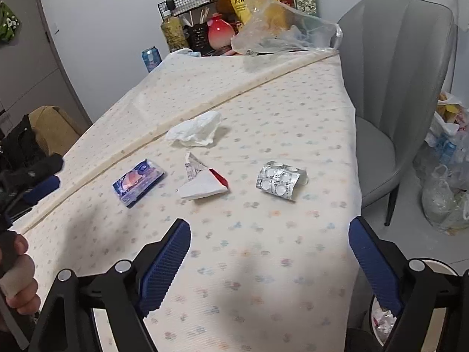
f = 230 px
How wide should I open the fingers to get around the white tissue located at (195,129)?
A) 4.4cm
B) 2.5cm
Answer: A) 4.4cm
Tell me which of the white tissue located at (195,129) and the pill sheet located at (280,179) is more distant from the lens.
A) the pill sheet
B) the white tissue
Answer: B) the white tissue
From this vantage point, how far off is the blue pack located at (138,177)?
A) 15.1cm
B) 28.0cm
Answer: B) 28.0cm
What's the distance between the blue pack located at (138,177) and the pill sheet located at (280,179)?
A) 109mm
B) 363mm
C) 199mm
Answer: C) 199mm
